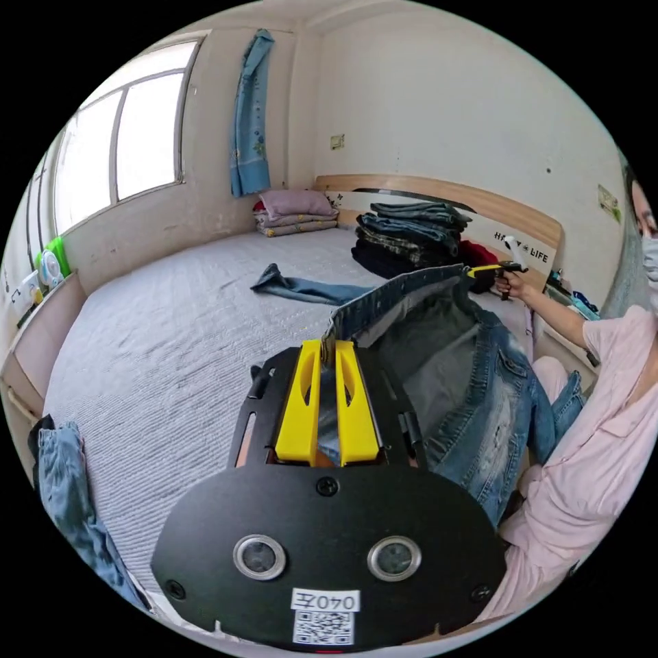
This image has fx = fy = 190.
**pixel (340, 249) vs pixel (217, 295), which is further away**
Pixel (340, 249), by depth.

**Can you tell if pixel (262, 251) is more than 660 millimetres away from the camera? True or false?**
true

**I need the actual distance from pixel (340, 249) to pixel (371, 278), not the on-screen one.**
About 447 millimetres, straight-line.

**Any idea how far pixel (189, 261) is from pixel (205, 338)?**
Roughly 963 millimetres in a straight line.

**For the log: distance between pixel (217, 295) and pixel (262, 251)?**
The distance is about 563 millimetres.

